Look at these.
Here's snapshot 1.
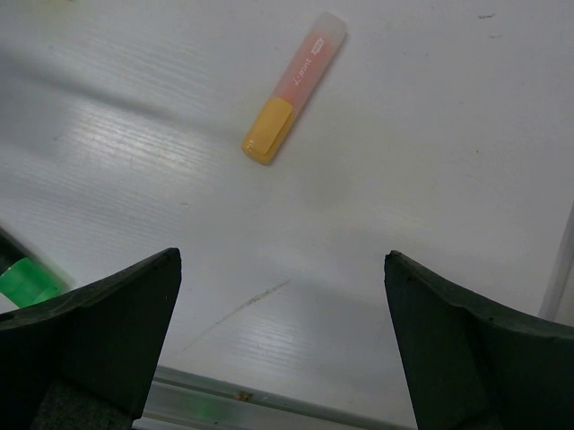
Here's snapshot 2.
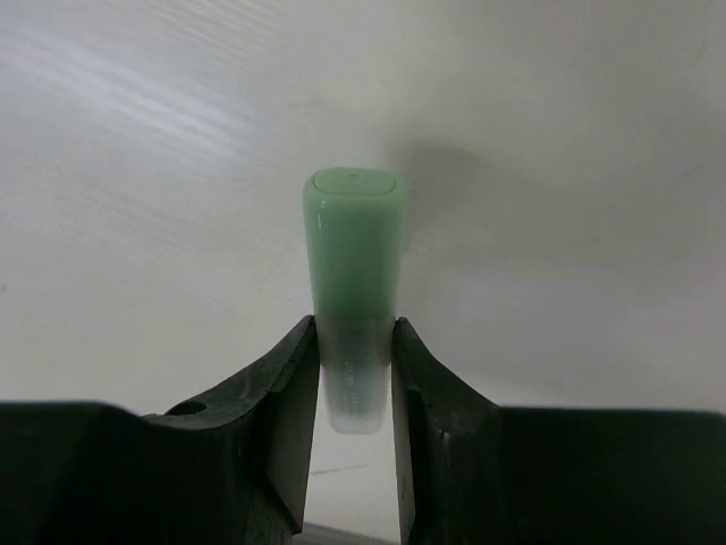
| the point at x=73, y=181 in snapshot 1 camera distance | 24.4 centimeters. |
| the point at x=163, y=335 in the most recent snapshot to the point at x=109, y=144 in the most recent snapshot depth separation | 5.2 centimeters. |
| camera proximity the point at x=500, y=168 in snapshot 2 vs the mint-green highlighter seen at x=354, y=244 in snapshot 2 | The mint-green highlighter seen at x=354, y=244 in snapshot 2. |
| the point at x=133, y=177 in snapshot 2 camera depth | 14.6 centimeters. |
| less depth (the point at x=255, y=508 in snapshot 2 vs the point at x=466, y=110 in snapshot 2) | The point at x=255, y=508 in snapshot 2. |
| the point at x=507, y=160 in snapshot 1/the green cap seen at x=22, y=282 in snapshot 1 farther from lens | The point at x=507, y=160 in snapshot 1. |
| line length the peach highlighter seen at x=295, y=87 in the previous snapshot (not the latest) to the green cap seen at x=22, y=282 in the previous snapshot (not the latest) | 22.6 centimeters. |
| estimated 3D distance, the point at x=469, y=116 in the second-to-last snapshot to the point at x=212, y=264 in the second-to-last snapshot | 22.9 centimeters. |
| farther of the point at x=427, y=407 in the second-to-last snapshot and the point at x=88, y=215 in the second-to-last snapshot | The point at x=88, y=215 in the second-to-last snapshot. |
